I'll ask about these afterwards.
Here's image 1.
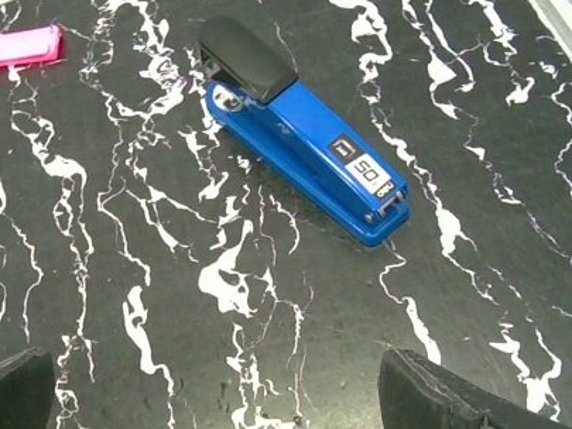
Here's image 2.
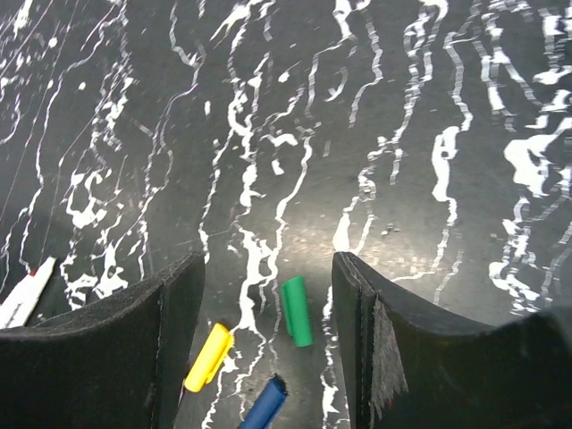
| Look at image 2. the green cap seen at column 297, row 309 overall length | 4.0cm |
